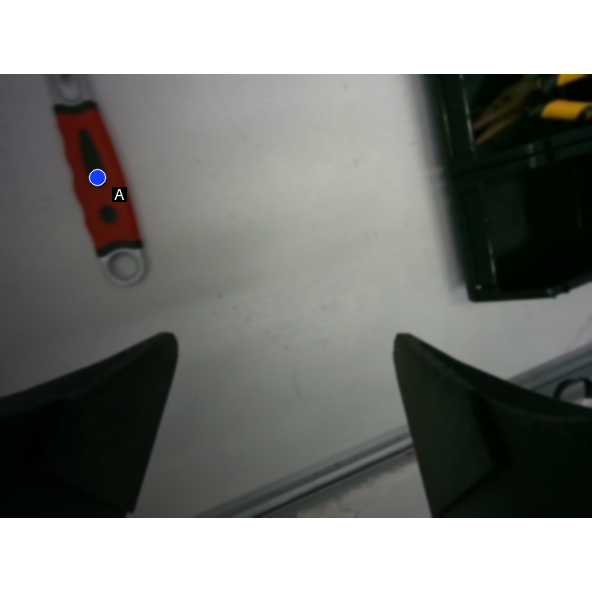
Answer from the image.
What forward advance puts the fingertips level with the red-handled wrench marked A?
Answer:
Estimated 151 millimeters.
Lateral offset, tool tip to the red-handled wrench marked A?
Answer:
Roughly 139 millimeters left.
